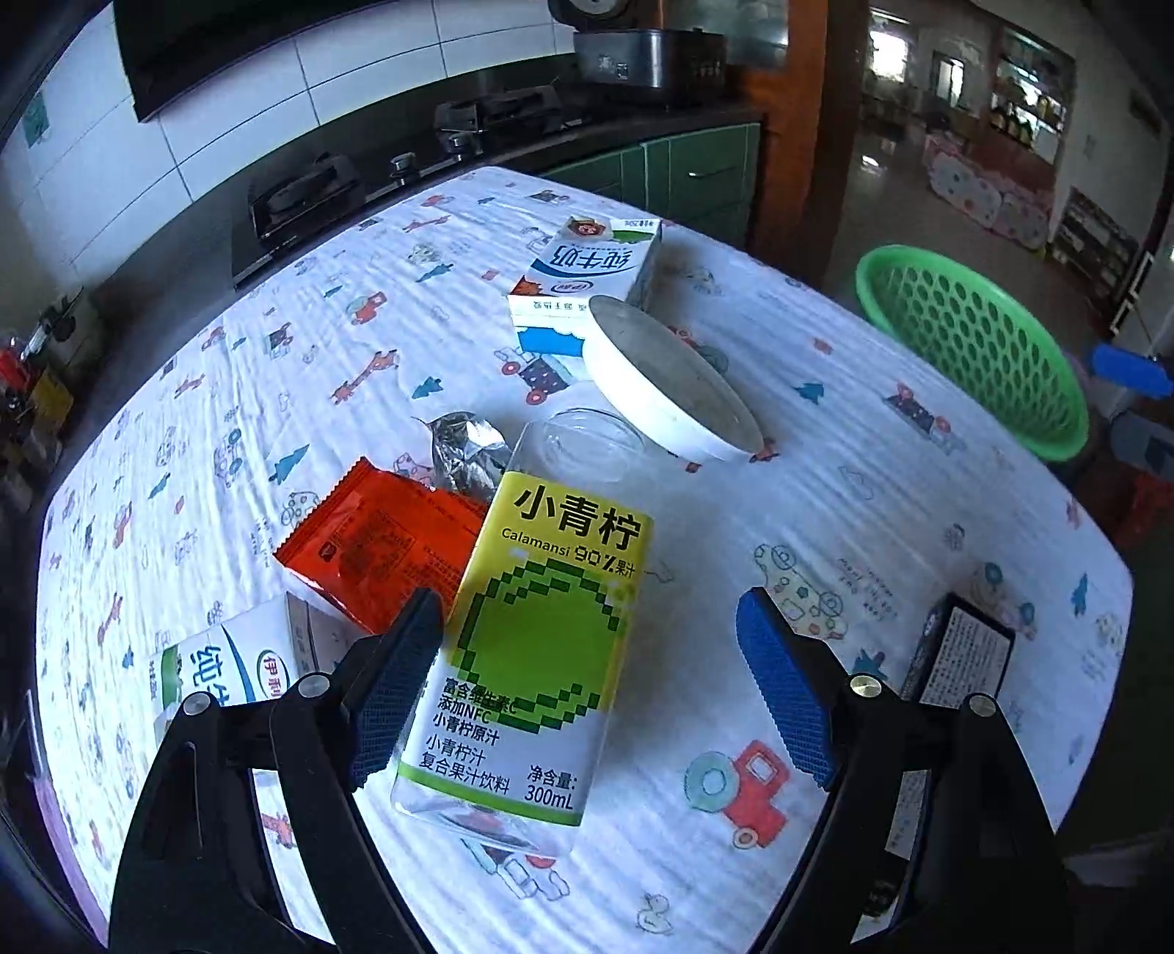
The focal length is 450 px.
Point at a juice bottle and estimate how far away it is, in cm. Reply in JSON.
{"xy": [540, 646], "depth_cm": 11.6}
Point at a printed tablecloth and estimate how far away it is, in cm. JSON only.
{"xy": [844, 513], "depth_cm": 17.9}
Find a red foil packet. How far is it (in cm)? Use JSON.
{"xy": [382, 546], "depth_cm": 16.3}
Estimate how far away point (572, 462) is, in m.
0.206
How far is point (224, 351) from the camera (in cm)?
31.4
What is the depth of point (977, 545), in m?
0.160
